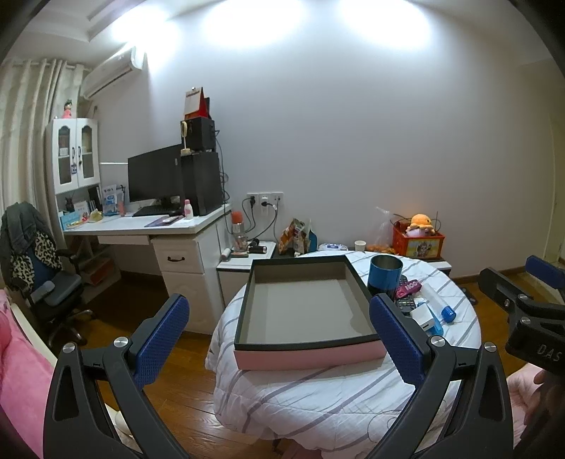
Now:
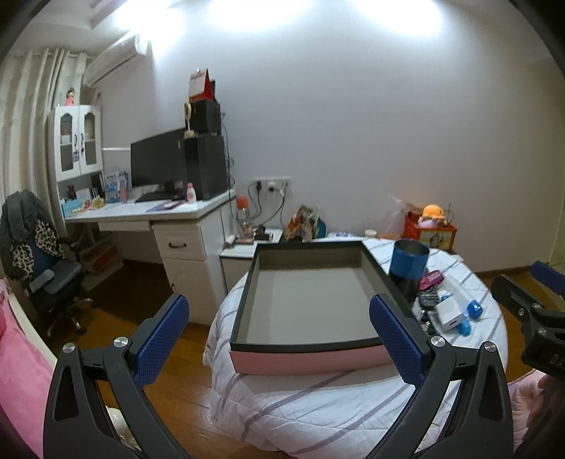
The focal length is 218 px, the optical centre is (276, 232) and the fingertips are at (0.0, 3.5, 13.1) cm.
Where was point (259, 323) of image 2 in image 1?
[257, 328]
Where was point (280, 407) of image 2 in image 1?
[275, 396]
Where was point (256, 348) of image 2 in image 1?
[256, 347]
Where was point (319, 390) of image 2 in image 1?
[307, 382]
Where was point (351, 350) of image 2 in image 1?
[336, 347]
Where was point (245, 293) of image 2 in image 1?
[245, 302]
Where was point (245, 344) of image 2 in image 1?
[247, 344]
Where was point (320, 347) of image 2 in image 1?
[310, 345]
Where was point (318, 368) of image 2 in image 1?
[307, 363]
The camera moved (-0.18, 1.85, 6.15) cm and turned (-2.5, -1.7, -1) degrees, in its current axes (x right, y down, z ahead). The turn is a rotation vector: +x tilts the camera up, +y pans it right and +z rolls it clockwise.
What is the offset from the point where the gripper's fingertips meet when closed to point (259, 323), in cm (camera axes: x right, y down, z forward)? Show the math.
Match in image 1: (257, 328)
Lens distortion: small
Without the rotation = (257, 328) rotated by (2.5, 1.7, 1) degrees = (262, 316)
Disparity in y = 316 − 323 = -7 px, too small to triangulate
Estimated depth ≈ 31.0 cm
Right of the camera ≈ -2.6 cm
Down from the camera ≈ 13.9 cm
From the fingertips = (right, down, depth) − fingertips = (-2.6, 13.9, 31.0) − (0.0, 3.5, 13.1) = (-2.6, 10.4, 17.9) cm
Between the fingers? no
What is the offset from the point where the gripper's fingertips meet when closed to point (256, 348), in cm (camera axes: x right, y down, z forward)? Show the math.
Match in image 1: (256, 347)
Lens distortion: too large to triangulate
Estimated depth ≈ 21.2 cm
Right of the camera ≈ -2.3 cm
Down from the camera ≈ 12.7 cm
From the fingertips = (right, down, depth) − fingertips = (-2.3, 12.7, 21.2) − (0.0, 3.5, 13.1) = (-2.3, 9.2, 8.1) cm
Between the fingers? no
